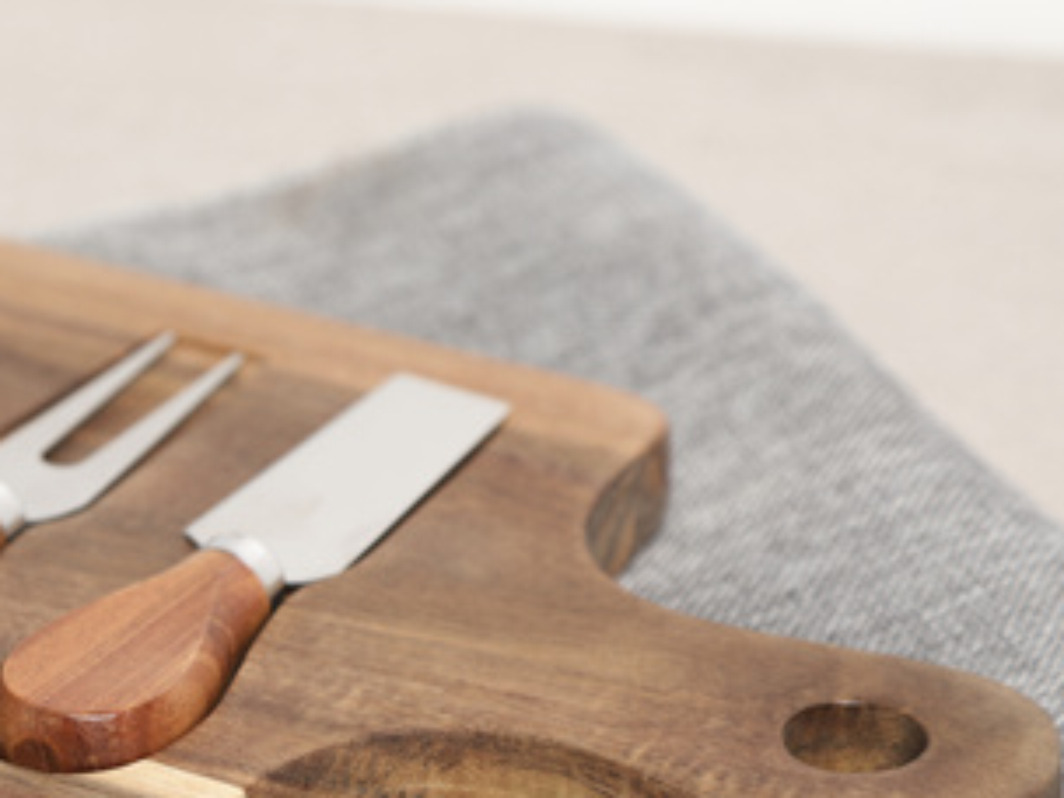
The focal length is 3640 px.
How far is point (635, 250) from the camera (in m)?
0.738
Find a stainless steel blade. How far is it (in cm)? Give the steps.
Location: (348, 481)
Endpoints: (204, 547), (488, 397)
Size in pixels = sqrt((488 - 204)^2 + (547 - 397)^2) = 321 px
Physical size ≈ 5.4 cm
Depth = focal length * physical size / size in pixels = 3640 * 5.4 / 321 = 61.2 cm
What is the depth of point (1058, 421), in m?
0.723
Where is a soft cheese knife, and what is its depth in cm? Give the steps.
Location: (229, 586)
Endpoints: (5, 754), (488, 397)
Size in pixels = sqrt((488 - 5)^2 + (754 - 397)^2) = 601 px
Physical size ≈ 9.5 cm
Depth = focal length * physical size / size in pixels = 3640 * 9.5 / 601 = 57.5 cm
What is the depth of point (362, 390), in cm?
65.8
